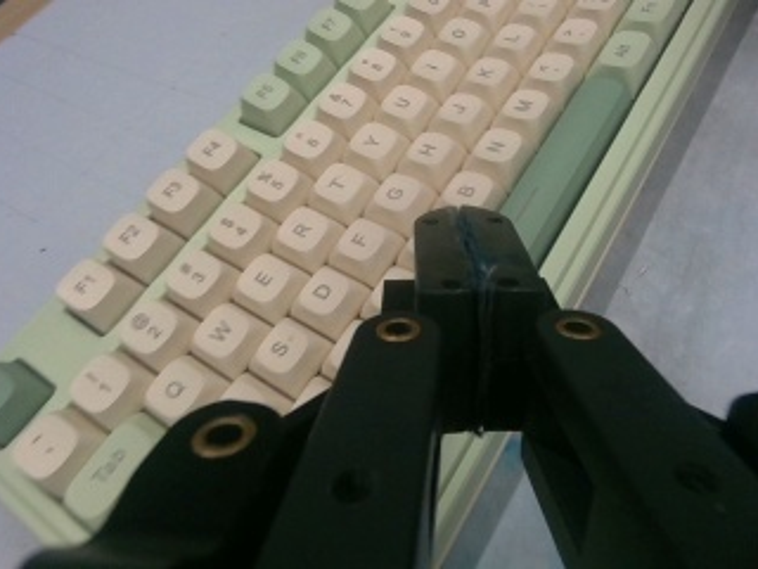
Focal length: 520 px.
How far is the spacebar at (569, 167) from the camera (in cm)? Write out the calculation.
Real size ~ 1.7 cm
Opposite edges: (539, 150), (588, 179)
Size in the image = sqrt((588 - 539)**2 + (179 - 150)**2) = 57 px
Distance from the camera = focal length * real size / size in the image = 520 * 1.7 / 57 = 15.5 cm
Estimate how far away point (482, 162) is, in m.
0.157
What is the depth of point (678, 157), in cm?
18.0
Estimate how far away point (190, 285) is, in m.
0.148
